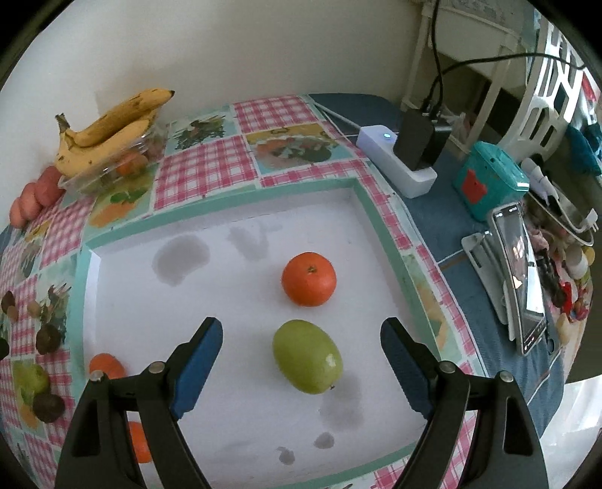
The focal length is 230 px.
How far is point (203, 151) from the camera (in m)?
0.27
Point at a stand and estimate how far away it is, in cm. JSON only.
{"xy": [488, 271], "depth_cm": 19.3}
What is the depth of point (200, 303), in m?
0.17
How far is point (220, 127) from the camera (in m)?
0.30
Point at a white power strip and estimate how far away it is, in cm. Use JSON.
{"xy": [395, 166], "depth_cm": 23.6}
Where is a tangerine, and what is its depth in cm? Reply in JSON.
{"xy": [309, 278], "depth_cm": 15.1}
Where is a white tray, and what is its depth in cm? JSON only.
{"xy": [225, 286], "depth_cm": 17.9}
